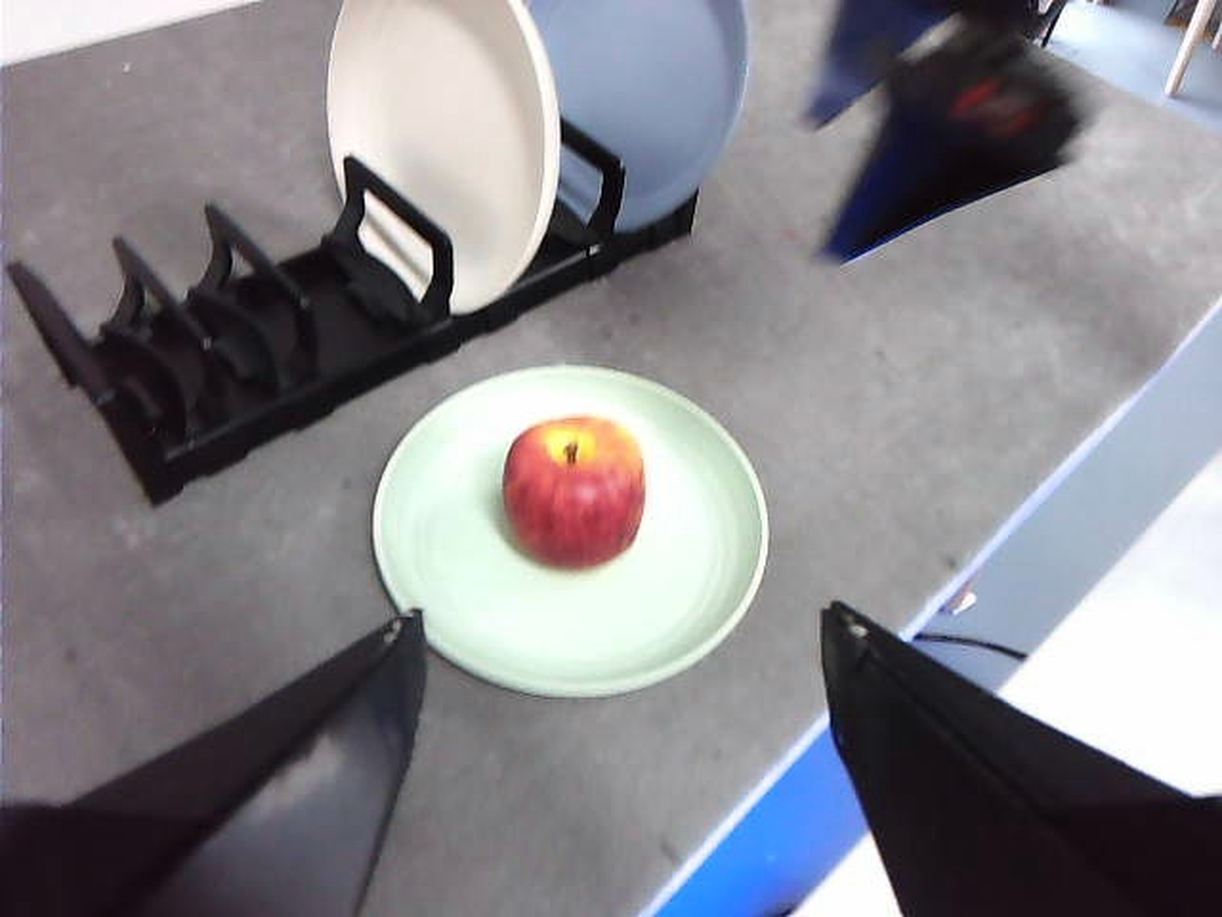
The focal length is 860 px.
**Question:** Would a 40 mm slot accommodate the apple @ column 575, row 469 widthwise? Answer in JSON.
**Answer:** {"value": false}

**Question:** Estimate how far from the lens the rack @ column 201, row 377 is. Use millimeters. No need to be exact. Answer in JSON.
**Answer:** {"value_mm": 476}

